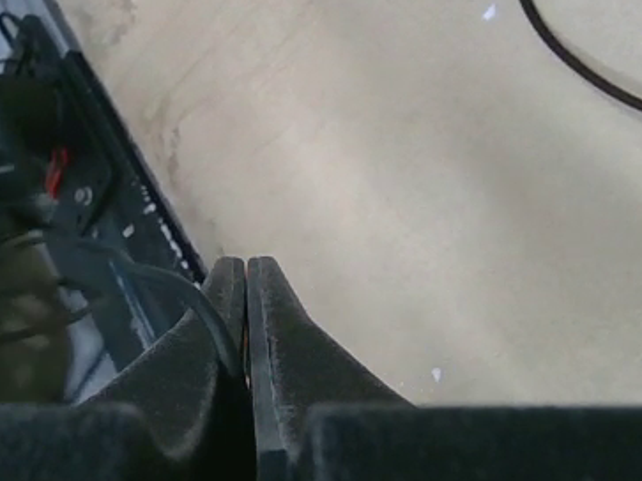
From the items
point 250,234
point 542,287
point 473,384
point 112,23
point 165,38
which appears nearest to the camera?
point 542,287

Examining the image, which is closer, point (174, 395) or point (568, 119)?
point (174, 395)

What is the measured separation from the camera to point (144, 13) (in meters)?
0.52

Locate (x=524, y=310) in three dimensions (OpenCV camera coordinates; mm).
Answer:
(85, 29, 336)

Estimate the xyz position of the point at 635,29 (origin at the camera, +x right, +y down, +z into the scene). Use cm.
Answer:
(11.9, -8.1, 29.7)

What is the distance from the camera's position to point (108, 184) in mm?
540

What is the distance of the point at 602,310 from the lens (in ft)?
1.02

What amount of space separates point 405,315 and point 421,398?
39mm

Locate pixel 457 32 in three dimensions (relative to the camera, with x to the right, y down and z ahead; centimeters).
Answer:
(6.1, -9.5, 35.0)

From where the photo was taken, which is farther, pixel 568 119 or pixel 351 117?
pixel 351 117

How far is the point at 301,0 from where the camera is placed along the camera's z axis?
417 mm

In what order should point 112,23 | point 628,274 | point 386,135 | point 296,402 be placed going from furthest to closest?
point 112,23 > point 386,135 > point 628,274 > point 296,402

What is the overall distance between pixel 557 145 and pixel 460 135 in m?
0.05

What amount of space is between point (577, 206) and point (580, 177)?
11 mm

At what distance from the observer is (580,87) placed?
313 millimetres

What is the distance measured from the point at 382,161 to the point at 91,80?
0.969 ft

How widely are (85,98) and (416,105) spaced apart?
30.6cm

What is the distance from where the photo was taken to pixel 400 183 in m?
0.38

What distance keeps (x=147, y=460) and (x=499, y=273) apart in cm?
31.5

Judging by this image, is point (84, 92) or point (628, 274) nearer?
point (628, 274)

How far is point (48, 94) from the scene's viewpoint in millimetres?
572

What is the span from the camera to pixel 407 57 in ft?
1.21

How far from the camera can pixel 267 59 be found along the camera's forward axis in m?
0.44
